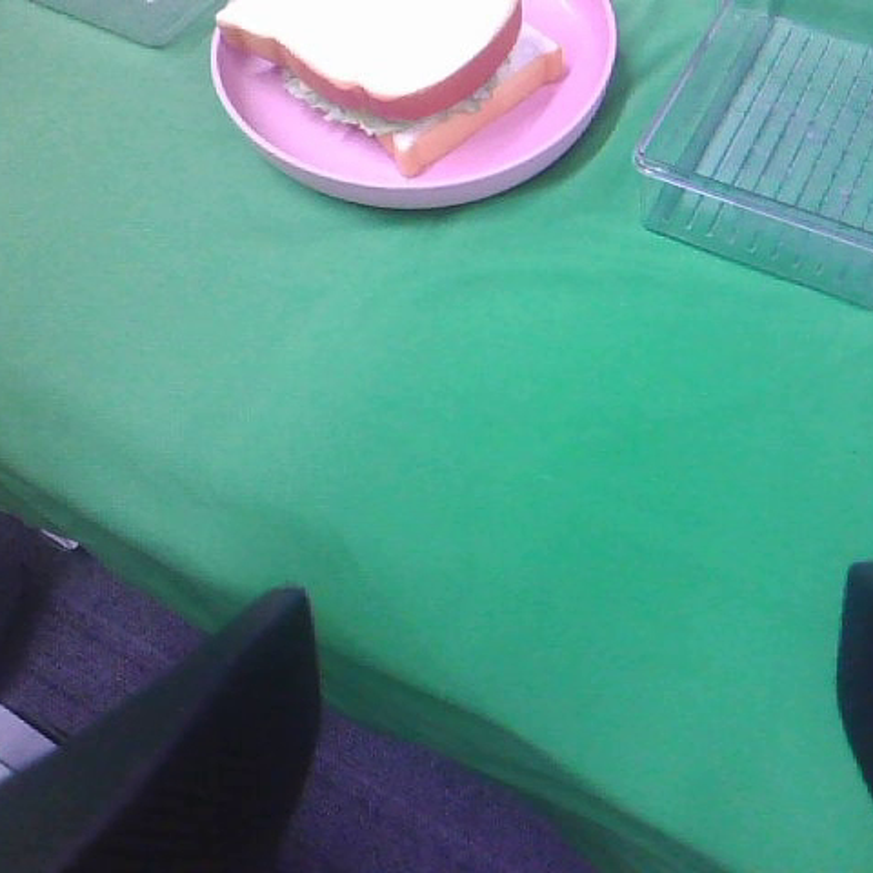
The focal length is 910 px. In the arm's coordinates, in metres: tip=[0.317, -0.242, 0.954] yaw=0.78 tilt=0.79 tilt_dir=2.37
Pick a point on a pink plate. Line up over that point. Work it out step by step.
Pink plate: pixel (330, 155)
Spot straight below the gripper: (554, 752)
Error right in the picture ~ -0.112 m
Error up in the picture ~ 0.277 m
Picture right, in the arm's axes = (cos(yaw), sin(yaw)) = (cos(0.78), sin(0.78)) = (0.711, 0.703)
Picture up, in the arm's axes = (-sin(yaw), cos(yaw)) = (-0.703, 0.711)
Move = error right * picture right + error up * picture up = -0.112 * (0.711, 0.703) + 0.277 * (-0.703, 0.711) = (-0.274, 0.118) m
Goal = tip + move = (0.317, -0.242) + (-0.274, 0.118) = (0.043, -0.124) m
Distance to move = sqrt((-0.274)**2 + 0.118**2) = 0.298 m
Lined up to begin with (within 0.02 m)? 0.298 >= 0.02, so no
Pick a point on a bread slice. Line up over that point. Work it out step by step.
Bread slice: pixel (535, 64)
Spot straight below the gripper: (554, 752)
Error right in the picture ~ -0.011 m
Error up in the picture ~ 0.332 m
Picture right, in the arm's axes = (cos(yaw), sin(yaw)) = (cos(0.78), sin(0.78)) = (0.711, 0.703)
Picture up, in the arm's axes = (-sin(yaw), cos(yaw)) = (-0.703, 0.711)
Move = error right * picture right + error up * picture up = -0.011 * (0.711, 0.703) + 0.332 * (-0.703, 0.711) = (-0.241, 0.228) m
Goal = tip + move = (0.317, -0.242) + (-0.241, 0.228) = (0.076, -0.014) m
Distance to move = sqrt((-0.241)**2 + 0.228**2) = 0.332 m
Lined up to begin with (within 0.02 m)? 0.332 >= 0.02, so no
